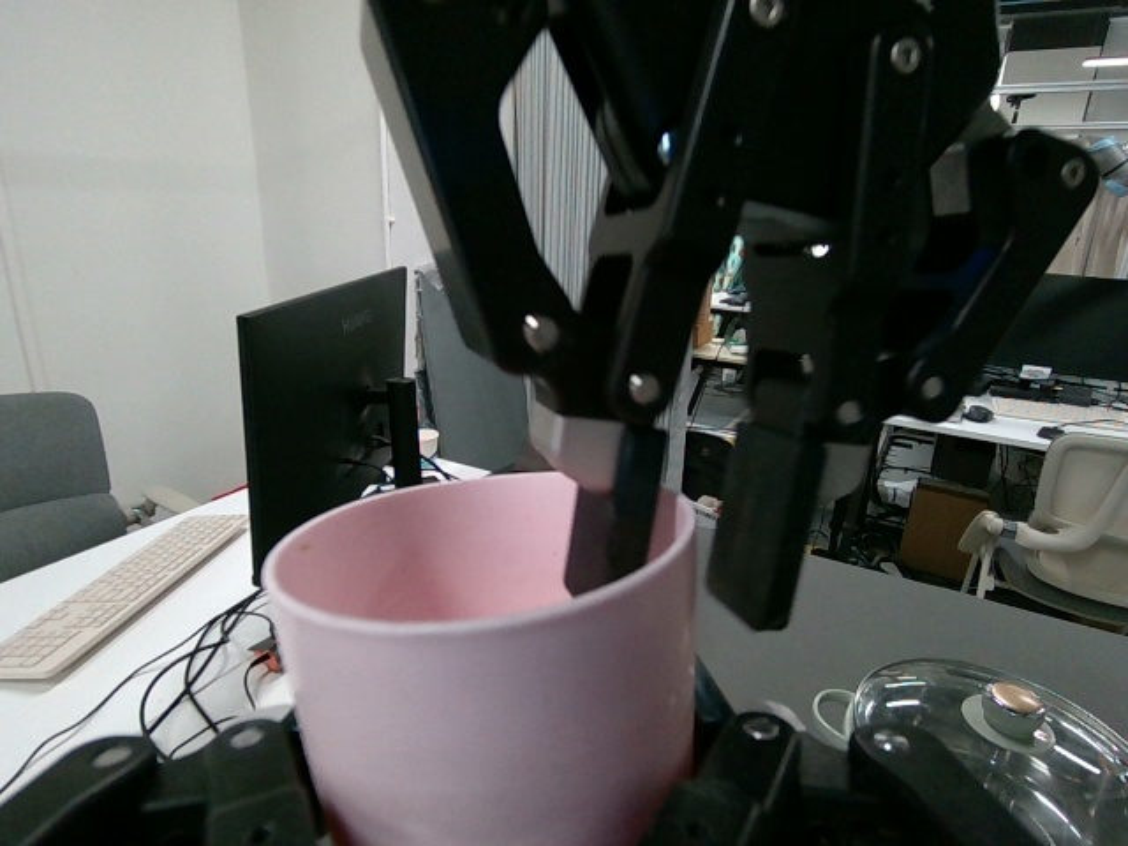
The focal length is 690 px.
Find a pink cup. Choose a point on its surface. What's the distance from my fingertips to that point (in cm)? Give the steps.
Where the fingertips would meet: at (526, 688), depth ~ 16.4 cm
Pink cup: at (483, 709), depth ~ 8.4 cm
Ahead = object depth - fingertip depth = 8.4 - 16.4 = -8.0 cm
Right of the fingertips ~ 0.0 cm
Down from the fingertips ~ -2.8 cm
Total distance = sqrt(ahead**2 + right**2 + down**2) = sqrt((-8.0)**2 + 0.0**2 + (-2.8)**2) = 8.5 cm
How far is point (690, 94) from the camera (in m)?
0.112
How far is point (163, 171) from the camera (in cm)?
216.9
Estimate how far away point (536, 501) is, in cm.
14.1
